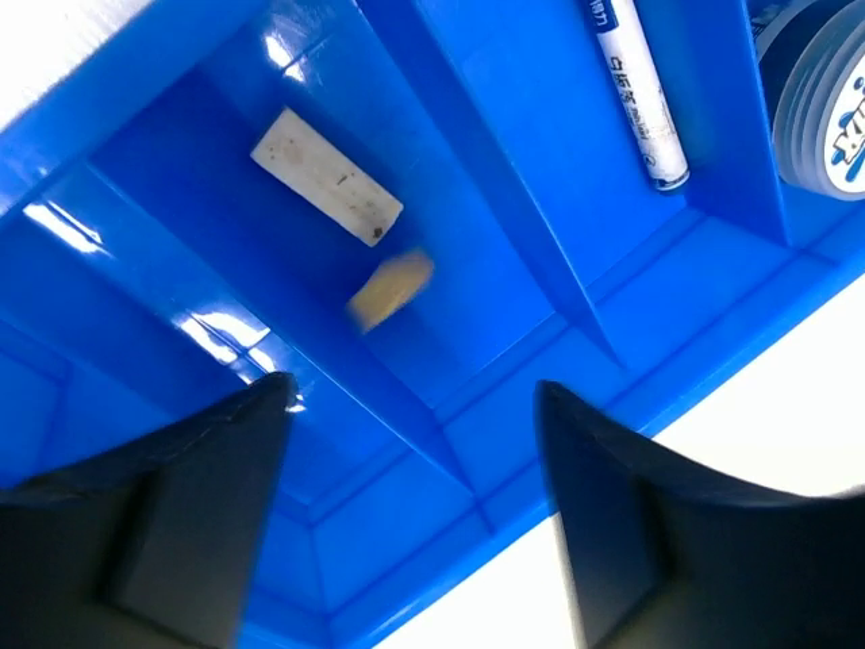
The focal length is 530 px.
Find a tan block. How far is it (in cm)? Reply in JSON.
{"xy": [391, 290], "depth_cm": 20.7}
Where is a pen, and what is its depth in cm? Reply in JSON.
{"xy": [637, 87], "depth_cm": 20.4}
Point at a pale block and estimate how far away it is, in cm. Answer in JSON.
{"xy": [327, 177], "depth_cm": 18.2}
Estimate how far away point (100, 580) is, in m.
0.07
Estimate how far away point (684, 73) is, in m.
0.20
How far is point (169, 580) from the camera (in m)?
0.09
